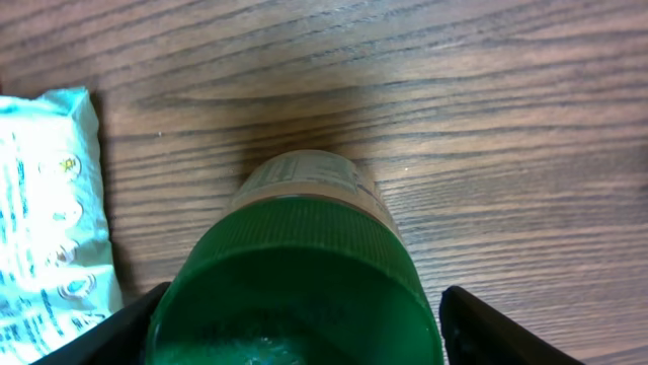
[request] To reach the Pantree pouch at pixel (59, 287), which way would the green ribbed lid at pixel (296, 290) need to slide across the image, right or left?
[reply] left
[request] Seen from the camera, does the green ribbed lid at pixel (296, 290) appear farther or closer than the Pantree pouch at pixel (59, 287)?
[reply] closer
